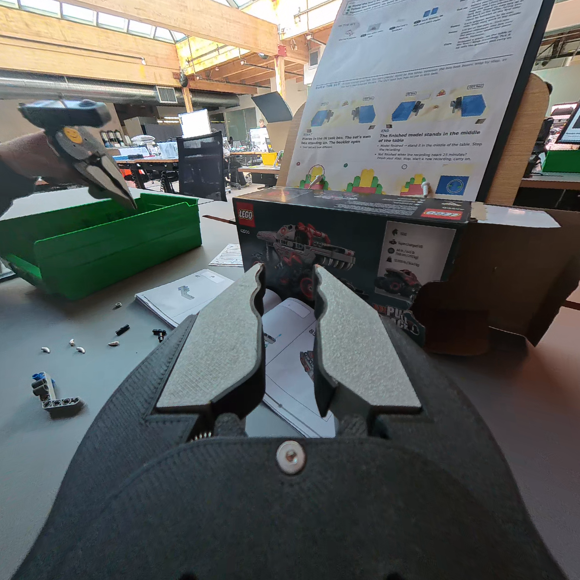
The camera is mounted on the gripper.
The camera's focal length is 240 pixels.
The spot at pixel (456, 44) and the spot at pixel (3, 115) differ in depth, and the closer of them is the spot at pixel (456, 44).
The z-distance from the camera to the spot at pixel (406, 206) is 0.24 m.
The spot at pixel (133, 339) has a depth from the camera of 0.30 m.
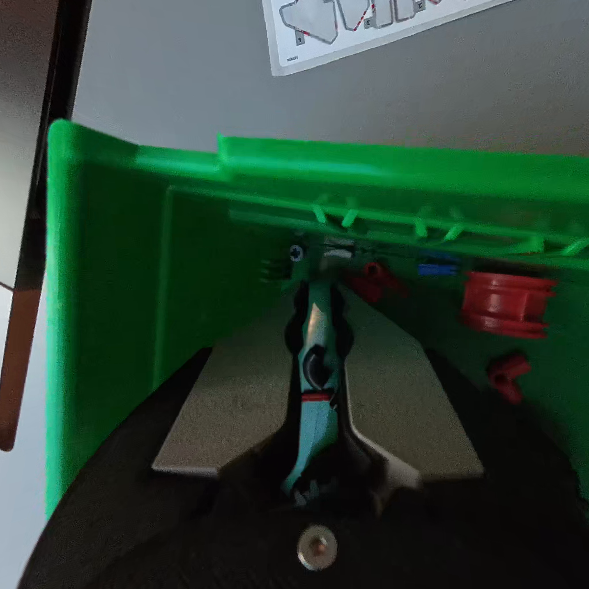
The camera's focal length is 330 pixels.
The spot at pixel (60, 261) and the spot at pixel (586, 309) differ in depth, and the closer of them is the spot at pixel (60, 261).
The z-distance from the camera to the spot at pixel (568, 383) is 0.12 m.
The spot at pixel (324, 137) has a depth from the camera of 0.15 m.
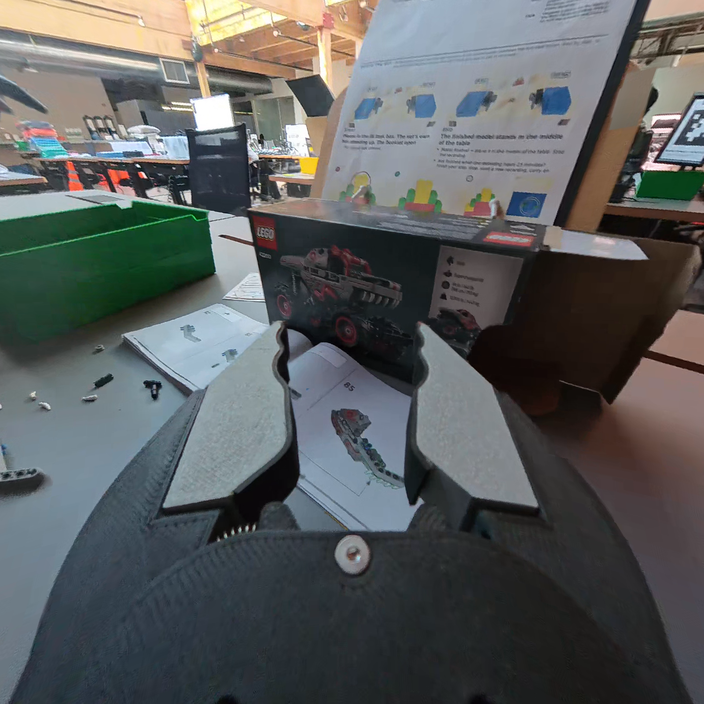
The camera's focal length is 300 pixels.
The spot at pixel (506, 63) and the spot at pixel (429, 286) differ in depth, and the closer of them is the spot at pixel (429, 286).
The z-distance from the camera to the spot at pixel (487, 406) is 0.09 m.
The spot at pixel (610, 43) has a depth from the camera of 0.27 m.
